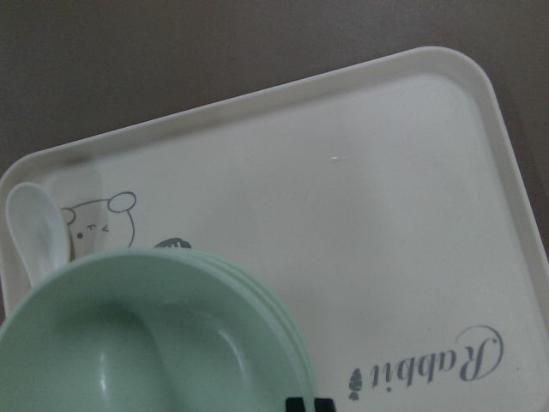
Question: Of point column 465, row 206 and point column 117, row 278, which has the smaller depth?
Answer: point column 117, row 278

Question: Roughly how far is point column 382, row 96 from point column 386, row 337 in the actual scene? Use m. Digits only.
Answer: 0.140

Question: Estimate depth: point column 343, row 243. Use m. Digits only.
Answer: 0.231

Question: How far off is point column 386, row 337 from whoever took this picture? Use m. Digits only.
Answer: 0.223

